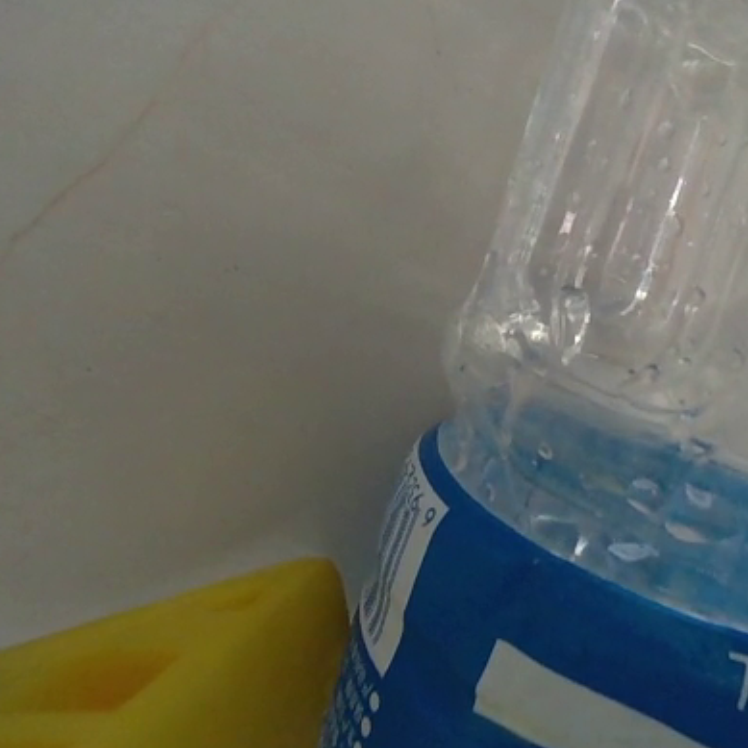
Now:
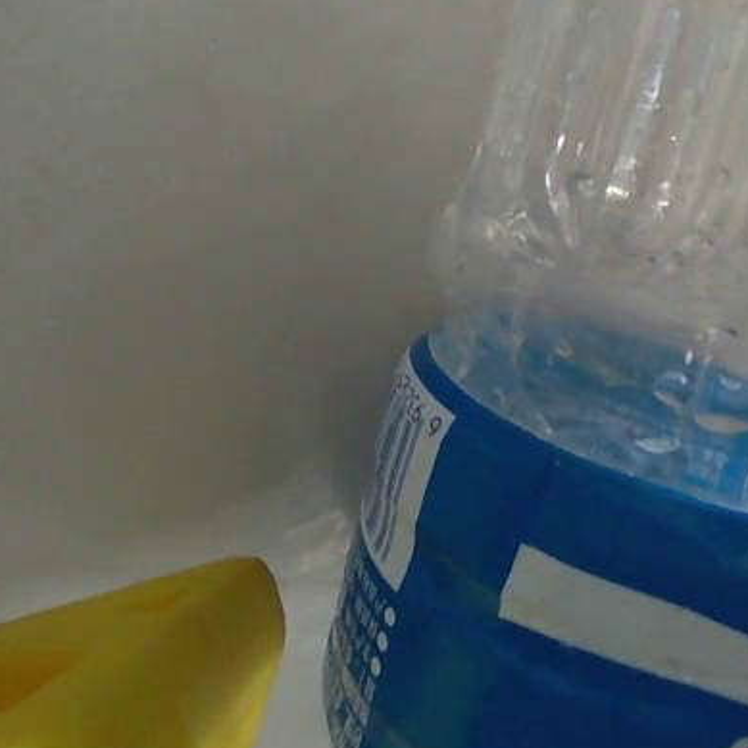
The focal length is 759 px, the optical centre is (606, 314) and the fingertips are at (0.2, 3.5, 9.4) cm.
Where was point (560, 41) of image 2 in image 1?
[567, 153]
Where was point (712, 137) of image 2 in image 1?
[693, 256]
